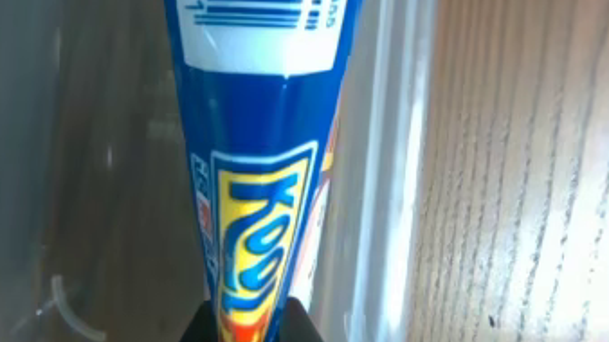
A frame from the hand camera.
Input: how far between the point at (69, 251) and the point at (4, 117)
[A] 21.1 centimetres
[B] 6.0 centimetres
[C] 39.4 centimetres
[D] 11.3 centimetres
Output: [B] 6.0 centimetres
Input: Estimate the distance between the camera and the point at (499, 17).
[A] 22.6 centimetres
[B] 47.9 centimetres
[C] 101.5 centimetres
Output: [A] 22.6 centimetres
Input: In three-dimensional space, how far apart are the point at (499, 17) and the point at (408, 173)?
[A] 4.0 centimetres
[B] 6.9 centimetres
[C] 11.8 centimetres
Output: [B] 6.9 centimetres
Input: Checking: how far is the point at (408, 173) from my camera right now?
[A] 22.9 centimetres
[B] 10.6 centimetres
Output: [A] 22.9 centimetres
